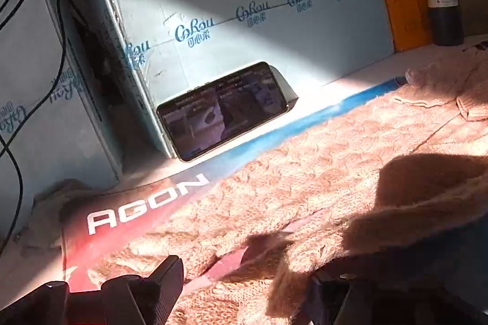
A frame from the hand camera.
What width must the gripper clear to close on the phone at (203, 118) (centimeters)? 7.5 cm wide.
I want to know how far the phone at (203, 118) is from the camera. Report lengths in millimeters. Close to 406 mm.
